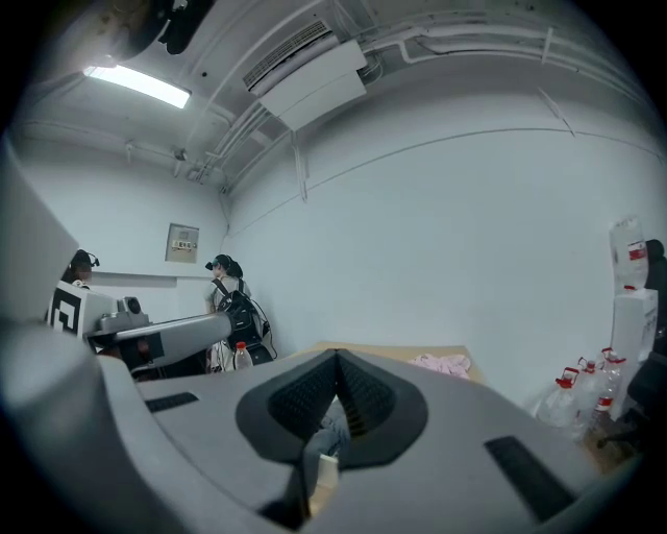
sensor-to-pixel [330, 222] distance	1.3 m.
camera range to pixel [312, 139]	1.5 m.
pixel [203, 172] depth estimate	1.8 m.
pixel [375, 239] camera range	1.1 m.
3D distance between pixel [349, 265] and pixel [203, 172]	2.7 m.
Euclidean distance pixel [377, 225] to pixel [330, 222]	0.4 m.
